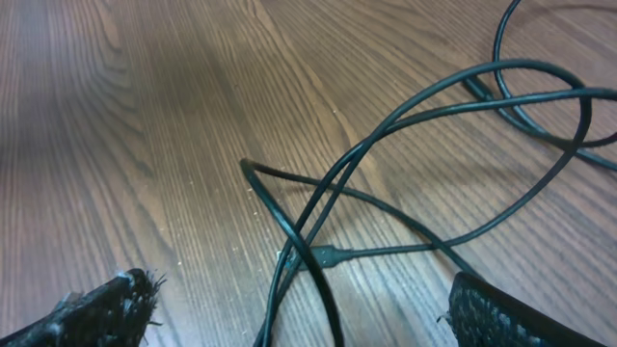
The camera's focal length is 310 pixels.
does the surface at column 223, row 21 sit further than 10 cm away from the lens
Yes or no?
Yes

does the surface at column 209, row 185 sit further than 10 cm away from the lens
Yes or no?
Yes

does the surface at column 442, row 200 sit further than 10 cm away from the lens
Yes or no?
Yes

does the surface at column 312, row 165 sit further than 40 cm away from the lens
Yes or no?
No

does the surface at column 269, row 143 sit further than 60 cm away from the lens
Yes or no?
No

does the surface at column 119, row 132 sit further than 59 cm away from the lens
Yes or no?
No

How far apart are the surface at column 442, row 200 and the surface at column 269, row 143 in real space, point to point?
About 13.7 cm

